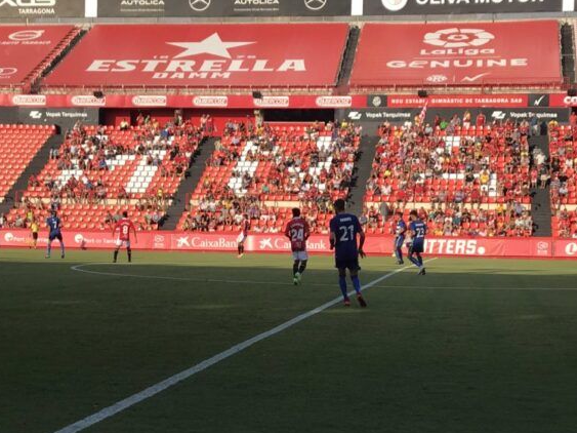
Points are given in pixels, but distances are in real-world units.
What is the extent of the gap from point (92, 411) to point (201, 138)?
53.4 meters

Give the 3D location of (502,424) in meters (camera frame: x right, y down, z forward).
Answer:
(1.75, 1.70, 8.10)

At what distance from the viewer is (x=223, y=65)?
6509 cm

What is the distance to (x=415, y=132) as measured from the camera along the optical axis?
57.5 metres

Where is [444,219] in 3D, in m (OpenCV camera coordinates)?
(7.79, 0.13, 49.45)

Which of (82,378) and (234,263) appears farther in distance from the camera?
(234,263)

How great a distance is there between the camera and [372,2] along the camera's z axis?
68936 mm

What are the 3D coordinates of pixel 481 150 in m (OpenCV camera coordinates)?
(10.73, -3.68, 55.11)

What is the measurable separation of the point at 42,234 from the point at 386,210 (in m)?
17.6

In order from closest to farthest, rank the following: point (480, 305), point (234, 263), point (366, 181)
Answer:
point (480, 305) < point (234, 263) < point (366, 181)

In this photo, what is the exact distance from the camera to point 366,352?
12.2m

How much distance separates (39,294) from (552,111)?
146 feet

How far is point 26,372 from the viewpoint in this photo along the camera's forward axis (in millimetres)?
10255

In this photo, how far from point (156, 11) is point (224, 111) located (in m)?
11.8

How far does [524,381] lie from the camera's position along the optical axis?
10259 millimetres

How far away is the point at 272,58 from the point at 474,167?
58.6 ft

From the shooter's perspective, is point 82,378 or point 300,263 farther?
point 300,263

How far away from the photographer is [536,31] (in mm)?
65853

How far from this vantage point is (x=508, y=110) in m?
59.1

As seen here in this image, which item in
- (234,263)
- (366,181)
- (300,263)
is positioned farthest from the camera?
(366,181)

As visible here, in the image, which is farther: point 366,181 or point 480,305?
point 366,181

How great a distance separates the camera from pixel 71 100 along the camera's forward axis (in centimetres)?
6293

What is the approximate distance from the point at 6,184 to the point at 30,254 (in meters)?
18.2
